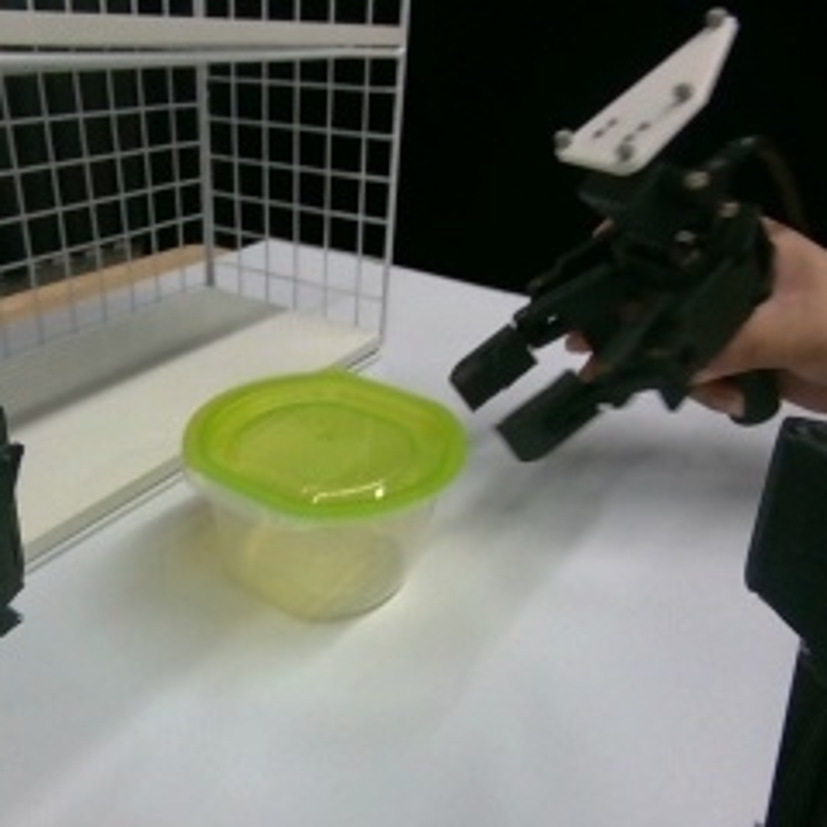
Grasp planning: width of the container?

about 10 cm

